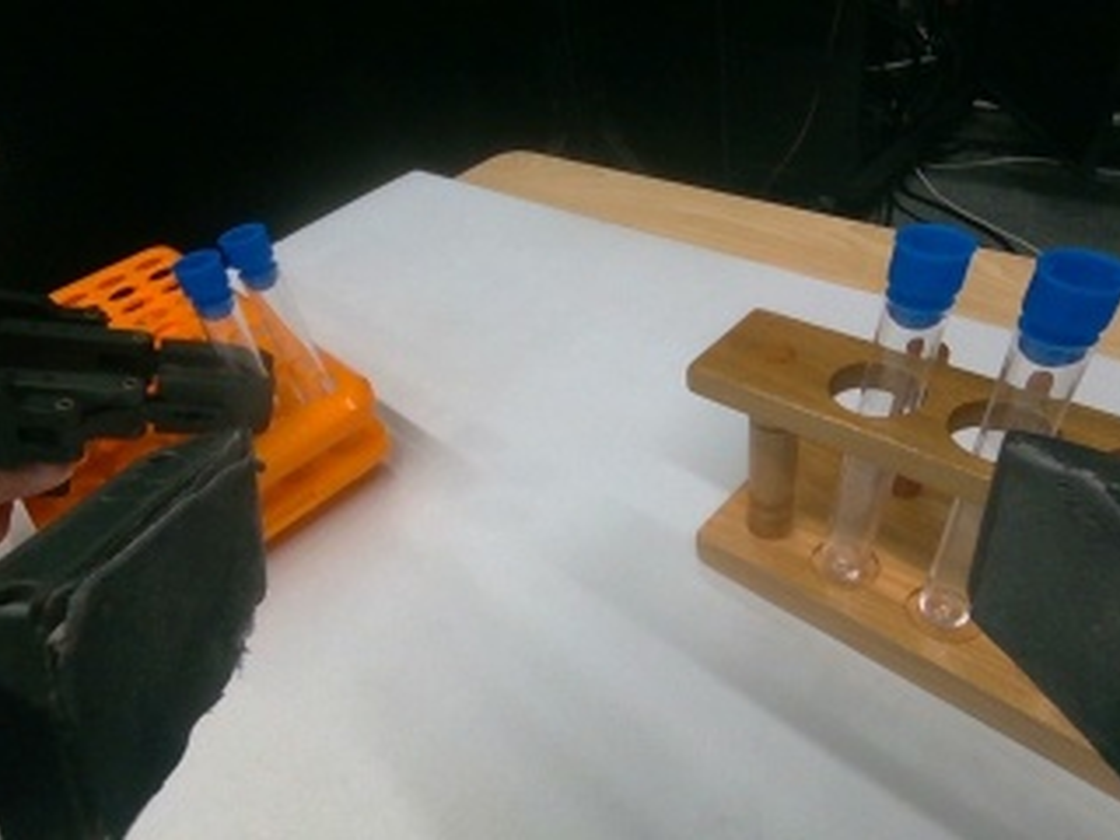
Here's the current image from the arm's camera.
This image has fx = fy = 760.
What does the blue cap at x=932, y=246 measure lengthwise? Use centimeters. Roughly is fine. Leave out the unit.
2
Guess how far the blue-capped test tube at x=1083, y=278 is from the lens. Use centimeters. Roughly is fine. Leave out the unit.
15
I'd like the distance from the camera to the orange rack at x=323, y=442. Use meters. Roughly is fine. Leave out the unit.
0.29
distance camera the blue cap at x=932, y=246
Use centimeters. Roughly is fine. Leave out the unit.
16
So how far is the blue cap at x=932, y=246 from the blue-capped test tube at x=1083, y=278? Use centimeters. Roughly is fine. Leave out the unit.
3
